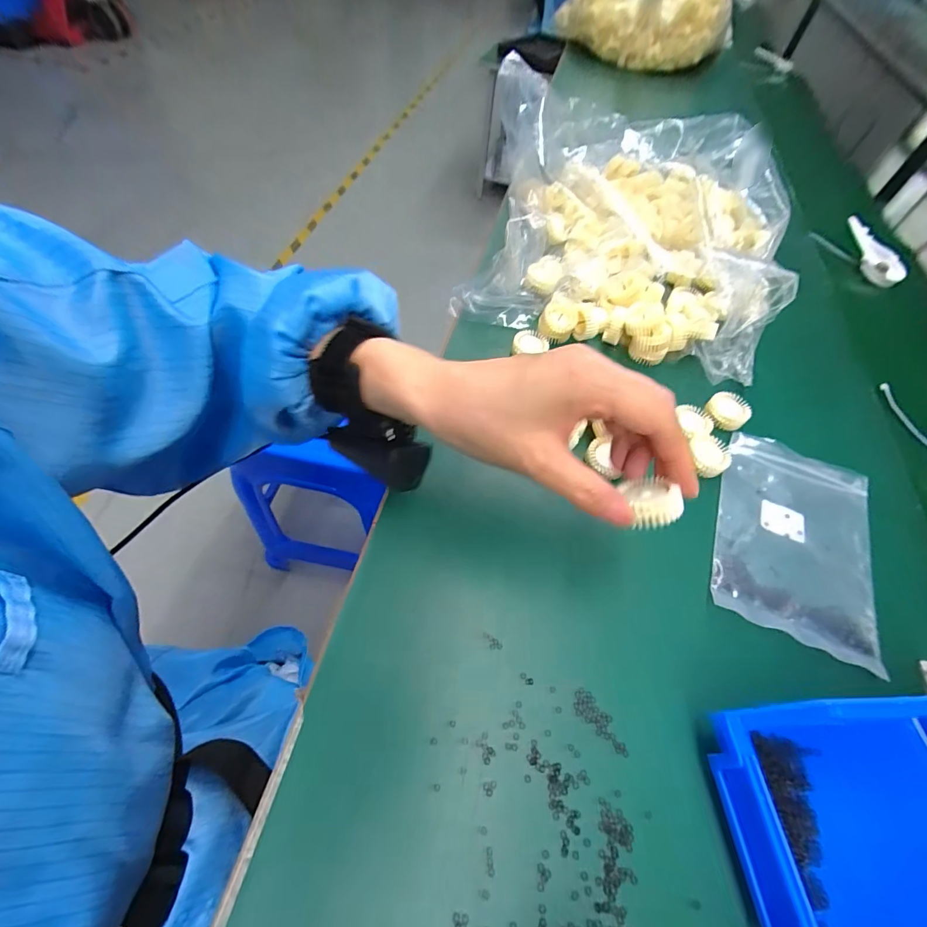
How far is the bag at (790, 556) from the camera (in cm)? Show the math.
Edges: (732, 436), (887, 680)
Physical span ~ 19.9 cm
Apparent span = sqrt((887 - 732)**2 + (680 - 436)**2) = 289 px
Focal length ~ 420 px
Depth = focal length * physical span / apparent span = 420 * 19.9 / 289 = 28.9 cm
